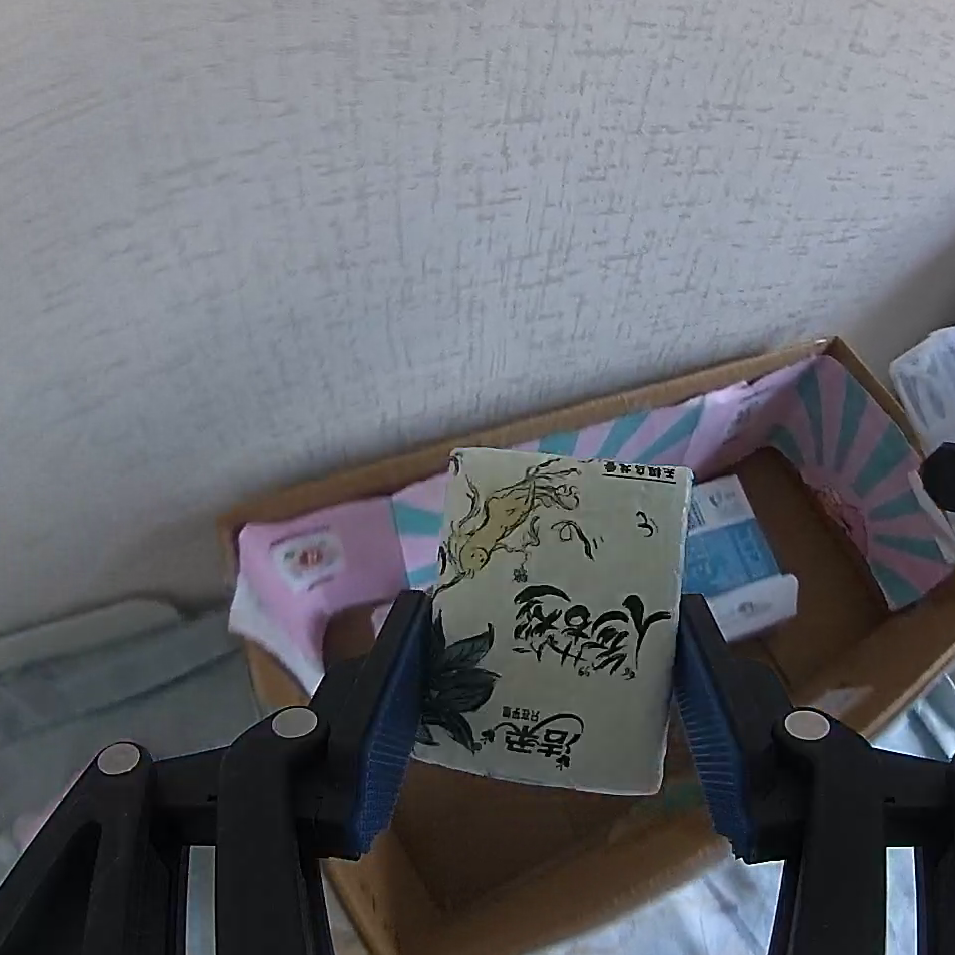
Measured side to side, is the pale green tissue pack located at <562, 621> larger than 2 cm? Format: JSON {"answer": true}
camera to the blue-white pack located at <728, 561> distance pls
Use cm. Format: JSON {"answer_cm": 31.4}
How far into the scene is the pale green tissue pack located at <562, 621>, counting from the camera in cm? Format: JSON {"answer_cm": 10.5}
